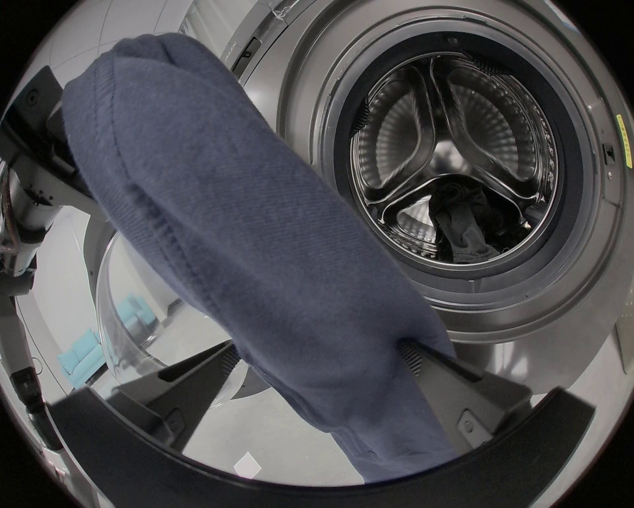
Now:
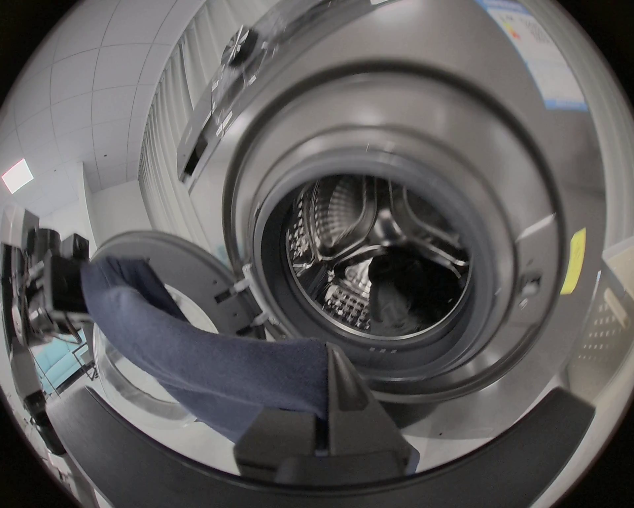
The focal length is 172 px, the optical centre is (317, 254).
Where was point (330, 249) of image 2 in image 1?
[378, 191]
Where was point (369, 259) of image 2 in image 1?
[427, 196]
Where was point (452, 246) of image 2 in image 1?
[511, 176]
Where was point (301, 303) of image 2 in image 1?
[371, 230]
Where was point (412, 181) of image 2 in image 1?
moved
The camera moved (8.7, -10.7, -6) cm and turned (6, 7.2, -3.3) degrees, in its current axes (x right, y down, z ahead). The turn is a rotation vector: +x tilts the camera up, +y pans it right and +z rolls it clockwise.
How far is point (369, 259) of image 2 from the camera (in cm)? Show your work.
Same point in image 1: (427, 196)
Lens distortion: too large to triangulate
Estimated depth ≈ 47.7 cm
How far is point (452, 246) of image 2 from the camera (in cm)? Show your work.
Same point in image 1: (511, 176)
Lens distortion: too large to triangulate
Estimated depth ≈ 36.4 cm
